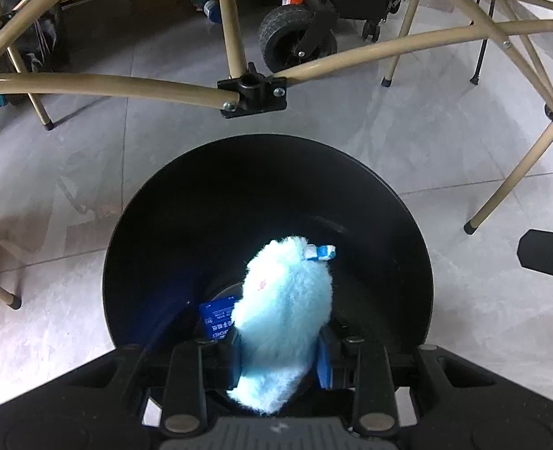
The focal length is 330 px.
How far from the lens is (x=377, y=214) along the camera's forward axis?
0.260 meters

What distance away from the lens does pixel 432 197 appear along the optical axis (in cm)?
59.7

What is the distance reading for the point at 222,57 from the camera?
778 mm

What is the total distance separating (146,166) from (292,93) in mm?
359

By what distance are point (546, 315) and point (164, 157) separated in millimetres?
816

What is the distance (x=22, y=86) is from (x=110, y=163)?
46.2 centimetres

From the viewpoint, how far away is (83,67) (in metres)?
0.759

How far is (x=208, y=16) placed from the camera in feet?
2.826

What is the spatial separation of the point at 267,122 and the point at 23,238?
1.759ft

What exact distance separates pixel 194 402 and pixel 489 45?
5.202 ft

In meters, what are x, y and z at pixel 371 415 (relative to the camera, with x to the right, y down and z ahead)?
(0.020, 0.039, 0.059)

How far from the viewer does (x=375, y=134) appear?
2.186 ft

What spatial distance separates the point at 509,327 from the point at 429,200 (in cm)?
28.7

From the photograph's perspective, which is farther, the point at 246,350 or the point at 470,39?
the point at 470,39

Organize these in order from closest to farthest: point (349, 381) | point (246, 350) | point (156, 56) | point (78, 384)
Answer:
1. point (78, 384)
2. point (349, 381)
3. point (246, 350)
4. point (156, 56)

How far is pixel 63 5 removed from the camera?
0.486m

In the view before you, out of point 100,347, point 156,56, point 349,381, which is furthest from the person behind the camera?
point 156,56

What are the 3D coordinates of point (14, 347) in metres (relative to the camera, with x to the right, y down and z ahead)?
(-0.435, 0.193, 0.396)

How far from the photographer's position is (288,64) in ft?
2.300

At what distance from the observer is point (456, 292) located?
0.500 m

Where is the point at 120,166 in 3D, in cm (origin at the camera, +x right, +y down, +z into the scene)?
(-29.9, -11.5, 58.4)

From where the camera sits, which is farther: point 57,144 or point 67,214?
point 57,144
